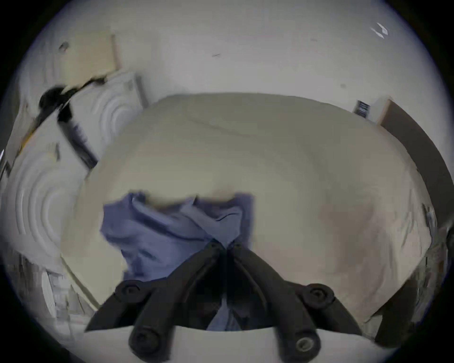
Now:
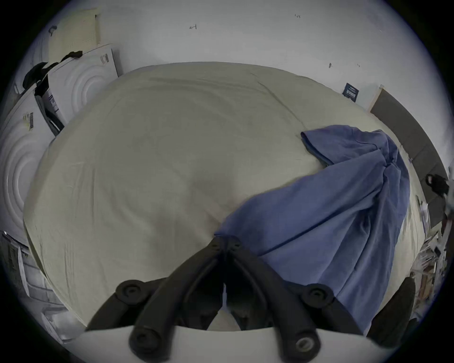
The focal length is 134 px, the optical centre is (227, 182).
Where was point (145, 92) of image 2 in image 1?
[198, 147]
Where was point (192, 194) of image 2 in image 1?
[279, 253]
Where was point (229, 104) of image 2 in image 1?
[282, 172]
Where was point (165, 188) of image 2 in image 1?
[262, 251]
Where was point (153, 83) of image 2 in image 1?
[199, 133]
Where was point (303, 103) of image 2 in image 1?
[330, 155]
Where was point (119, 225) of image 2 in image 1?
hidden
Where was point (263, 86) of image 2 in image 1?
[297, 139]
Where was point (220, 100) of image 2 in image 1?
[274, 168]
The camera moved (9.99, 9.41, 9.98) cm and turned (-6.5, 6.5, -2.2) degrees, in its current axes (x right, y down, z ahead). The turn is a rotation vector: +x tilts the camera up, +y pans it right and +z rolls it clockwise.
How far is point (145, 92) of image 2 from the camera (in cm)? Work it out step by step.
Match in image 1: (198, 147)
Lens distortion: too large to triangulate
Depth by eye ~ 27.5 cm
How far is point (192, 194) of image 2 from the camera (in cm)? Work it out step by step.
Match in image 1: (279, 253)
Lens distortion: too large to triangulate
Depth by eye ~ 13.3 cm
